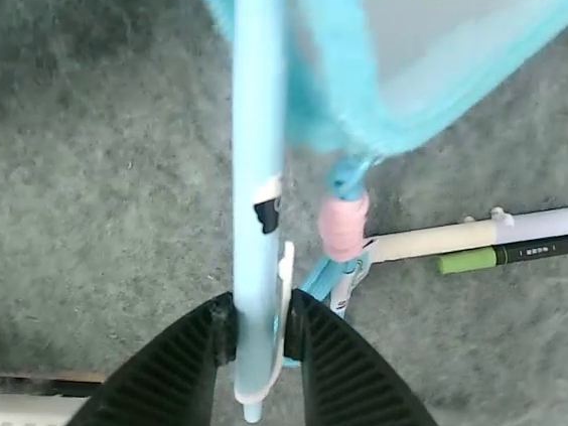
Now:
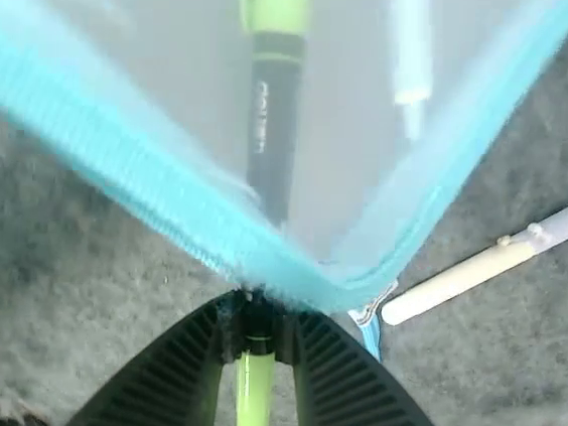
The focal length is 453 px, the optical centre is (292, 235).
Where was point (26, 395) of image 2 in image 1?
out of view
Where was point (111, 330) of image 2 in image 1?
[44, 208]
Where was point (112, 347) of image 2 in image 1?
[38, 228]
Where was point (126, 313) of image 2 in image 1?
[69, 193]
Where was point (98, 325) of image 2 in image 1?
[31, 197]
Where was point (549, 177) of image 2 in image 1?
[524, 185]
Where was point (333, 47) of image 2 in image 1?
out of view
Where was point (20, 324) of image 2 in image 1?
out of view
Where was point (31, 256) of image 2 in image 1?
out of view
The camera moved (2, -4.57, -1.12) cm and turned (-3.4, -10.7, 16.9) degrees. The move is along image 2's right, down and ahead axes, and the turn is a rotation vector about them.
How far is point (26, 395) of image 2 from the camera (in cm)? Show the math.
Same point in image 1: out of view, so can't triangulate
Depth by eye ≈ 24.7 cm
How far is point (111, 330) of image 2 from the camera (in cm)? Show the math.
Same point in image 1: (44, 208)
Lens distortion: small
With the camera's turn undone = (44, 208) rotated by (3.4, 10.7, -16.9) degrees = (142, 240)
Disparity in y = 240 − 330 = -90 px
Pixels from centre = 240 − 235 = 5 px
Depth = (focal length × move down − pixels from centre × move ahead) / disparity = (453 × (-4.57) − 5 × (-1.12)) / (-90) = (-2070.21 − (-5.6)) / (-90) = -2064.61 / (-90) = 22.9 cm
